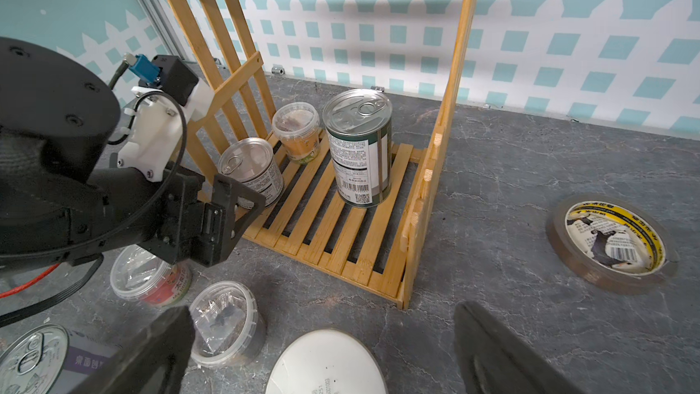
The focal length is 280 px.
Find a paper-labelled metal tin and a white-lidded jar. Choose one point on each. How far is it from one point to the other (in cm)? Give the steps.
Paper-labelled metal tin: at (246, 163), depth ≈ 37.7 cm
White-lidded jar: at (296, 120), depth ≈ 41.7 cm
Difference in the image plane ≈ 8.8 cm
Depth difference = 41.7 − 37.7 = 4.0 cm
Distance = √(difference in the image plane² + depth difference²) = √(8.8² + 4.0²) = 9.7 cm
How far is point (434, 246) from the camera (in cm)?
34.5
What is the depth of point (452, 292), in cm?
30.7
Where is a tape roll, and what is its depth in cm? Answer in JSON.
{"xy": [586, 206], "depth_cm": 32.7}
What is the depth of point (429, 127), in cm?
47.6
